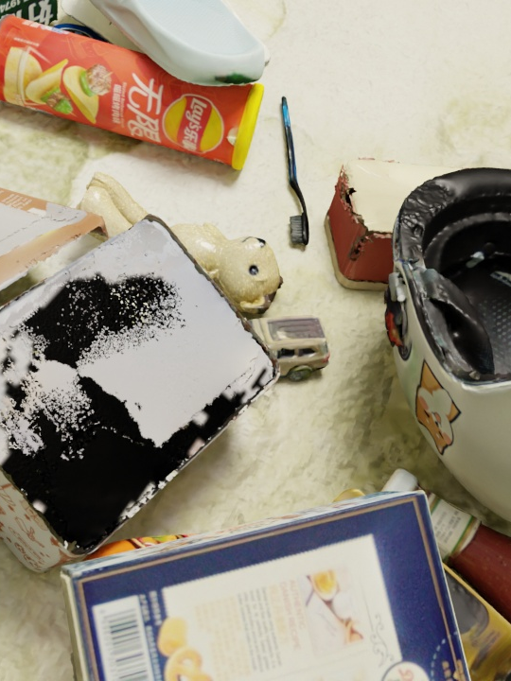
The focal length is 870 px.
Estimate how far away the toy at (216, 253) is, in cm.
61.7
